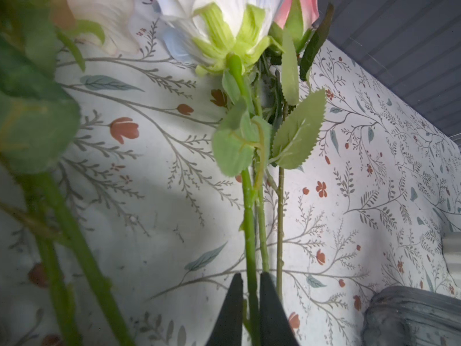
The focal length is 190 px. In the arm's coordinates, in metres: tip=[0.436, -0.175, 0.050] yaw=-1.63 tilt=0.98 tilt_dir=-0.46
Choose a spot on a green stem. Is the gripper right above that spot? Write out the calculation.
Green stem: at (249, 228)
Where the gripper would land: (221, 280)
Offset right in the image ~ 0.001 m
Offset up in the image ~ 0.025 m
Image right, in the arm's axes = (cos(yaw), sin(yaw)) = (cos(-1.63), sin(-1.63)) = (-0.059, -0.998)
Image up, in the arm's axes = (-sin(yaw), cos(yaw)) = (0.998, -0.059)
Move = offset right * image right + offset up * image up = 0.001 * (-0.059, -0.998) + 0.025 * (0.998, -0.059) = (0.025, -0.002) m
New position = tip + move = (0.436, -0.175) + (0.025, -0.002) = (0.461, -0.177) m
Length of the move = sqrt(0.025**2 + (-0.002)**2) = 0.025 m
Lined up (within 0.02 m)? 0.025 >= 0.02, so no
